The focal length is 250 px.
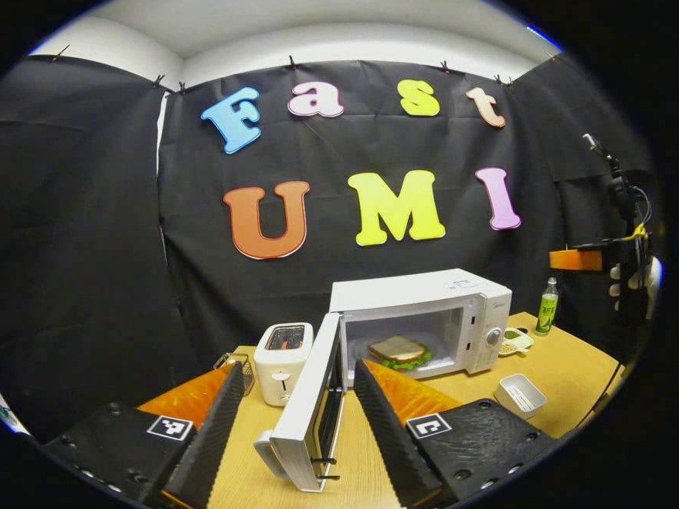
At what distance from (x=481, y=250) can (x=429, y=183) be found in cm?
35.0

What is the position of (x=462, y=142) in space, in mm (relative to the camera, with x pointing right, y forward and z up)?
(524, 832, 517)

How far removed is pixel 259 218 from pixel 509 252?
0.994 metres

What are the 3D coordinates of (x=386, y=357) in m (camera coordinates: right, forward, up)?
(0.112, 0.502, -0.259)

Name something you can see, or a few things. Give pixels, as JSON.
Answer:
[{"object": "pale wooden counter", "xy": [554, 364]}, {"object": "white boxy microwave oven", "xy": [422, 317]}]

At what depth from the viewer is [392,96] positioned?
809 mm

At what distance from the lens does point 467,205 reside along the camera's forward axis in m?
0.848

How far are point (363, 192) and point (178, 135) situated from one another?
0.787 meters

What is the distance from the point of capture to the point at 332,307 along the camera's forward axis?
1.542ft

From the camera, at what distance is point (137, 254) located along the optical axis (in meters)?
0.605

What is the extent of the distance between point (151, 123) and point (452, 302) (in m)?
1.180

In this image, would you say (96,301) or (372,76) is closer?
(96,301)

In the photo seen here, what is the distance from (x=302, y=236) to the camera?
2.674ft

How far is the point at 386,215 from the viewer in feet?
2.781

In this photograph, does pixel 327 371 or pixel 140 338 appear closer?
pixel 327 371

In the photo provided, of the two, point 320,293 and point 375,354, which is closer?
point 375,354

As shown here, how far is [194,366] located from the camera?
2.423 feet

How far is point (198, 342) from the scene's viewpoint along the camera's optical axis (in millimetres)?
770
